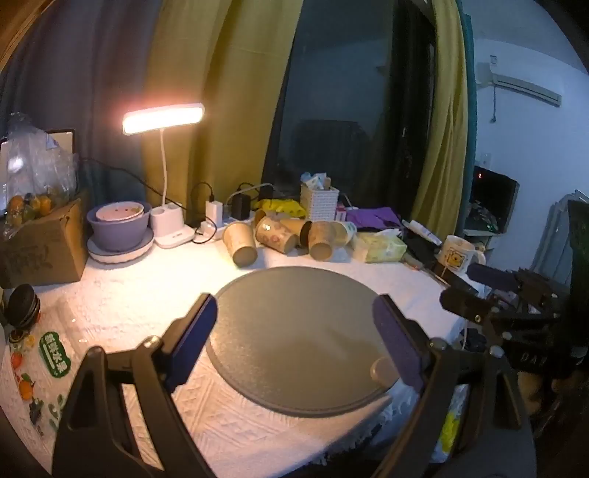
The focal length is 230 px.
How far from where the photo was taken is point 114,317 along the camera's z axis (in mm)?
247

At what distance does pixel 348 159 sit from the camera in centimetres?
104.6

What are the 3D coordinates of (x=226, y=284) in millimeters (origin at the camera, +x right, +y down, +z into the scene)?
(-123, 85, 395)

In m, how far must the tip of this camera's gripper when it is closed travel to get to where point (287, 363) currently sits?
0.176

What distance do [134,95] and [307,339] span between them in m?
0.588

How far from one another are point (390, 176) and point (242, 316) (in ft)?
3.950

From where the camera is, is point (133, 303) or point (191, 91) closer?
point (133, 303)

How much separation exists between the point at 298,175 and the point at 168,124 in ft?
1.888

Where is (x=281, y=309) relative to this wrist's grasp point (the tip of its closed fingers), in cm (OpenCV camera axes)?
(-1.9, 8.0, 21.9)

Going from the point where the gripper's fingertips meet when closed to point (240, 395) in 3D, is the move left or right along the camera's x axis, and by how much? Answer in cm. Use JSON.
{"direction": "left", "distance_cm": 5.9}

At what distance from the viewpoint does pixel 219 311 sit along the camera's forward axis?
322 millimetres

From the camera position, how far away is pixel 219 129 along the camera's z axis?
501 millimetres

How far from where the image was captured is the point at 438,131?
3.071ft

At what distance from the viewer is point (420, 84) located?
0.941 meters

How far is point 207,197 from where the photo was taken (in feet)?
1.852

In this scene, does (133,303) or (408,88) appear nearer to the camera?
(133,303)

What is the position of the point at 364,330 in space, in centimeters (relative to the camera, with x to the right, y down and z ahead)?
(11.1, 14.5, 32.0)

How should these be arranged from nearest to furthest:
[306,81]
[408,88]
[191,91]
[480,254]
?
[191,91], [480,254], [306,81], [408,88]

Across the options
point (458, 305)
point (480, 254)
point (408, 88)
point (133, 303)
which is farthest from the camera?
point (408, 88)

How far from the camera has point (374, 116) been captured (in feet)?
3.461

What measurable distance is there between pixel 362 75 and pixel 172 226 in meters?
1.082

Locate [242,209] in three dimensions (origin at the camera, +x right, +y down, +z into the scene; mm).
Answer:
(-140, -80, 606)

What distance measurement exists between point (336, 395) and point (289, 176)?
0.733 m

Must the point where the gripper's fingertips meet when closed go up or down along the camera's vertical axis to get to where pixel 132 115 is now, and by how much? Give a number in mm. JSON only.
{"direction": "up", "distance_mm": 235}

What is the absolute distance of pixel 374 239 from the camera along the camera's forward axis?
0.528 m

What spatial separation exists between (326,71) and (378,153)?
2.010 feet

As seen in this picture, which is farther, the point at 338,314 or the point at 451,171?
the point at 451,171
